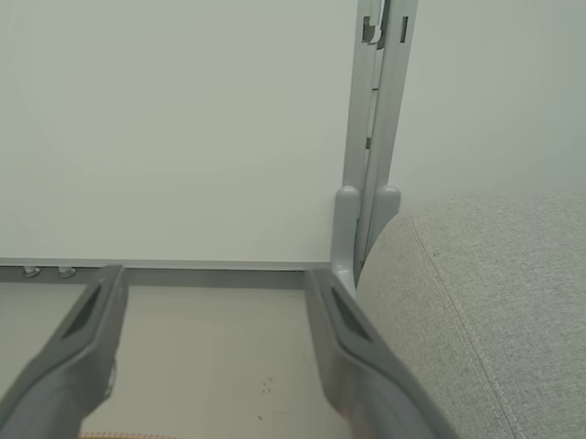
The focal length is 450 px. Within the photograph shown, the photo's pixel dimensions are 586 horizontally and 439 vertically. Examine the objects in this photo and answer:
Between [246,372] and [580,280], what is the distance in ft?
1.63

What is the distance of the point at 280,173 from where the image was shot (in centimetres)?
80.0

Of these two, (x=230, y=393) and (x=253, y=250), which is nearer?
(x=230, y=393)

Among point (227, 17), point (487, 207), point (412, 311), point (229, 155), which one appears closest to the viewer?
point (412, 311)

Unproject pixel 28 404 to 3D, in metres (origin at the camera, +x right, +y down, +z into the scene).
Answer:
(-0.043, 0.031, 0.065)

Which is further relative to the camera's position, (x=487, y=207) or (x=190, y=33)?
(x=190, y=33)

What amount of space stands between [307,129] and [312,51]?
121 millimetres

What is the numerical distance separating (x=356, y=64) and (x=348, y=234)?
290 millimetres

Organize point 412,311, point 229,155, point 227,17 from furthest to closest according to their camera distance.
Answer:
point 229,155, point 227,17, point 412,311

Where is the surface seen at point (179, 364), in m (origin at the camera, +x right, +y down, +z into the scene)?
(-0.191, 0.249, 0.730)

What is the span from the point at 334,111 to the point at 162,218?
361 mm

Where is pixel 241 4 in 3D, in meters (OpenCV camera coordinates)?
(-0.078, -0.320, 0.674)

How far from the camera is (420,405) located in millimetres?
78

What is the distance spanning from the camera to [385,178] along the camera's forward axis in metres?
0.81

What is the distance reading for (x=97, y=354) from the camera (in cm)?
8.0

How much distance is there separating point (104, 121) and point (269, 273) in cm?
46.4

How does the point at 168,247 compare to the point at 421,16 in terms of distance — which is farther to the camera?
the point at 168,247

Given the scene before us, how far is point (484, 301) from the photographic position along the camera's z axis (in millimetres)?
381

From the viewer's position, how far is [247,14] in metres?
0.68

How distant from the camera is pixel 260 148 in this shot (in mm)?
778

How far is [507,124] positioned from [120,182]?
0.65 meters

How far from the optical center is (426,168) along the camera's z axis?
809 millimetres

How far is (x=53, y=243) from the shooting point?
843 millimetres
